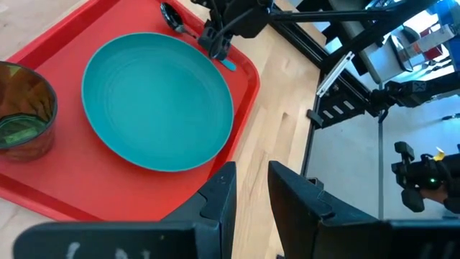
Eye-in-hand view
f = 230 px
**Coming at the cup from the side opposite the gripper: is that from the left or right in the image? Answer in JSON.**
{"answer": "left"}

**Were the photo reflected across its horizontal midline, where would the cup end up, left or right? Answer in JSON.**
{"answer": "left"}

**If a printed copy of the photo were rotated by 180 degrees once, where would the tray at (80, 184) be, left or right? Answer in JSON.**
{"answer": "right"}

